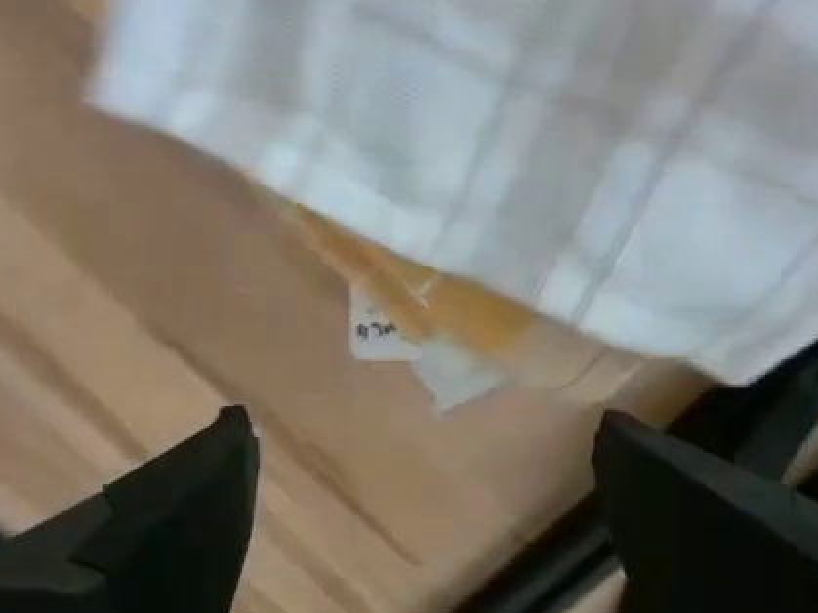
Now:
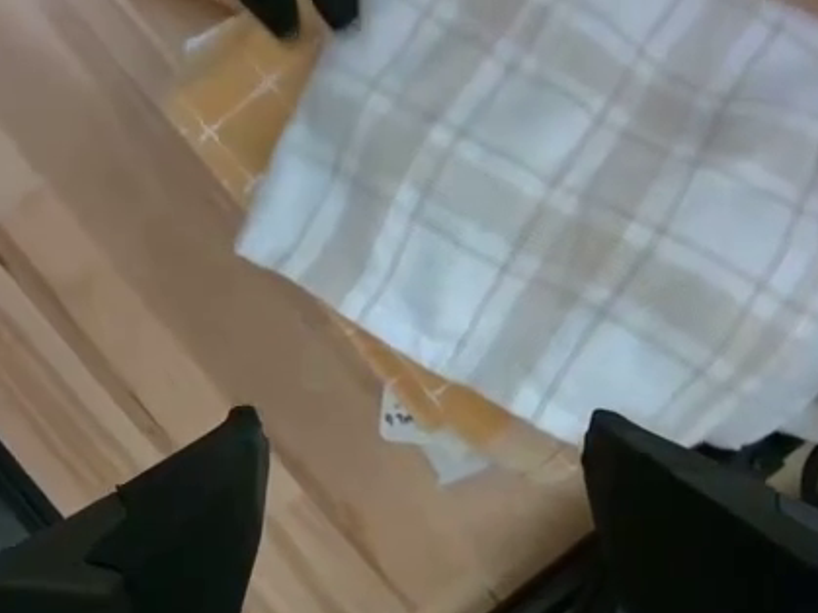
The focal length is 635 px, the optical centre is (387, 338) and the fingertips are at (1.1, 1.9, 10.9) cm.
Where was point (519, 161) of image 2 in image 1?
out of view
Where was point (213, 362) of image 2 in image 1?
[117, 277]
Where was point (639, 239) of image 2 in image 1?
out of view
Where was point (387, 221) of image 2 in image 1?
[316, 23]
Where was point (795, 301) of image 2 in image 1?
out of view
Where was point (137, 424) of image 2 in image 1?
[29, 368]
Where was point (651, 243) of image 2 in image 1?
[763, 3]
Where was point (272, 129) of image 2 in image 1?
out of view
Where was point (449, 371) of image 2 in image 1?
[438, 258]
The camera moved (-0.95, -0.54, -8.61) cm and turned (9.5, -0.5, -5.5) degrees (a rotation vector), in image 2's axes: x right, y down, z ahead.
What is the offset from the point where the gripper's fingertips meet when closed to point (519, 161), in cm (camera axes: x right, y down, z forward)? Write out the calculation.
Same point in image 1: out of view, so can't triangulate
Depth ≈ 23.7 cm
Right of the camera = (x − centre x) × depth / focal length = (519 − 387) × 23.7 / 635 = 4.9 cm
Down from the camera = (y − centre y) × depth / focal length = (161 − 338) × 23.7 / 635 = -6.6 cm
From the fingertips = (right, down, depth) − fingertips = (4.9, -6.6, 23.7) − (1.1, 1.9, 10.9) = (3.8, -8.5, 12.8) cm
Is that point where the fingertips would close? no
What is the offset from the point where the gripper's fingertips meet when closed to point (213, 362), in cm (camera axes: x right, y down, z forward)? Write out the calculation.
Same point in image 1: (117, 277)
Lens distortion: small
With the camera's turn undone = (117, 277) rotated by (-9.5, 0.5, 5.5) degrees = (127, 357)
Disparity in x = 127 − 213 = -86 px
Pixels from centre = 127 − 387 = -260 px
Depth = (focal length × move right − pixels from centre × move ahead) / disparity = (635 × (-0.95) − (-260) × (-8.61)) / (-86) = (-603.25 − 2238.6) / (-86) = -2841.85 / (-86) = 33.0 cm
Right of the camera = (x − centre x) × depth / focal length = (213 − 387) × 33.0 / 635 = -9.0 cm
Down from the camera = (y − centre y) × depth / focal length = (362 − 338) × 33.0 / 635 = 1.2 cm
From the fingertips = (right, down, depth) − fingertips = (-9.0, 1.2, 33.0) − (1.1, 1.9, 10.9) = (-10.1, -0.7, 22.1) cm
Is that point where the fingertips would close? no
